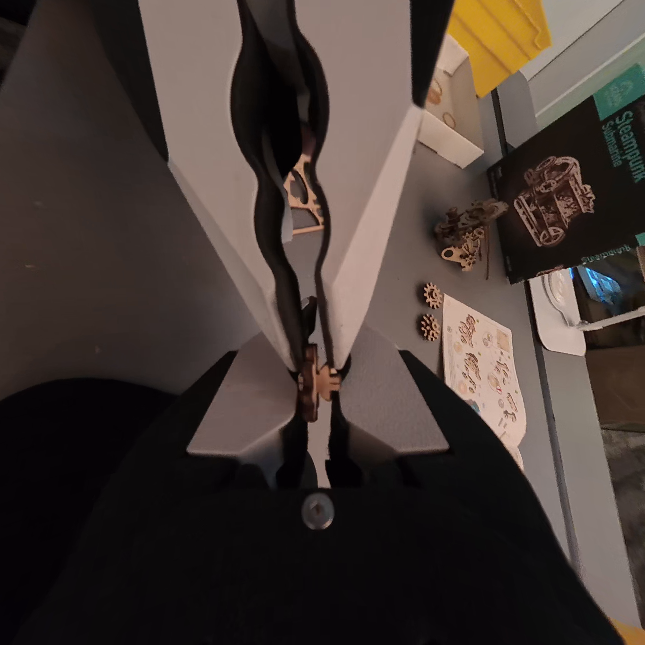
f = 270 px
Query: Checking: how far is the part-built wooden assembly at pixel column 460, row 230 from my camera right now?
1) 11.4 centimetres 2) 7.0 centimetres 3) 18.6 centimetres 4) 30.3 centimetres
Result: 4
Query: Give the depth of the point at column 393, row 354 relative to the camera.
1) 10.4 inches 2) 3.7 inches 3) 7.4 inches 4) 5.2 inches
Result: 2
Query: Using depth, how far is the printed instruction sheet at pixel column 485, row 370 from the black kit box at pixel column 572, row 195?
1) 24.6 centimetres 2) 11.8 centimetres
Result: 1
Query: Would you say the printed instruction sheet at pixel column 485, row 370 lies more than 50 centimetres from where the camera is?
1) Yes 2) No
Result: 2
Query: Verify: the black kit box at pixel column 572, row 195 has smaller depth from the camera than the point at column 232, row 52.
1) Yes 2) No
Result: 2
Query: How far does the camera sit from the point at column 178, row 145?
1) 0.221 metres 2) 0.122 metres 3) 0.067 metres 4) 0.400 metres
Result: 3
